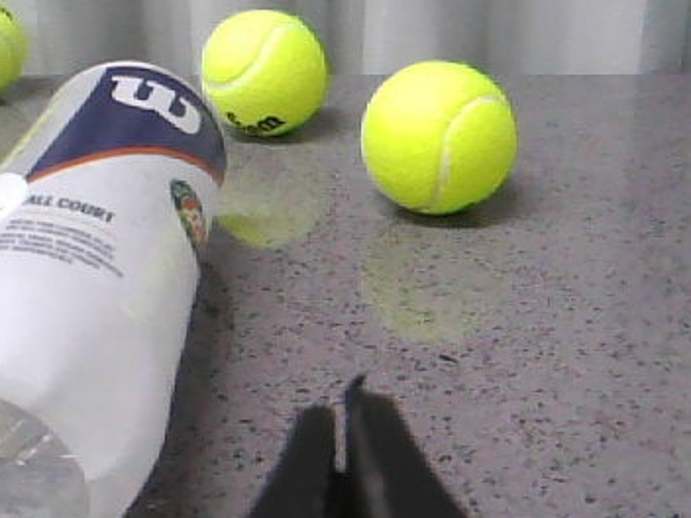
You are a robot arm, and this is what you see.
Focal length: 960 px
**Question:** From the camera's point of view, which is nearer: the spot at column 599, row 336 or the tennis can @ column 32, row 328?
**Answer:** The tennis can @ column 32, row 328.

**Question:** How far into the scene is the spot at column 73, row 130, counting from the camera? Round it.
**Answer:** 30 centimetres.

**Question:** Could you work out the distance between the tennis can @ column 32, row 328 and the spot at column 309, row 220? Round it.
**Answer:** 22 centimetres.

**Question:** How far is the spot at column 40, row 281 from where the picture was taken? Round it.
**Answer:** 22 centimetres.

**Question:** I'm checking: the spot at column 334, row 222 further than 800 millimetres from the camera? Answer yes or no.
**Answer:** No.

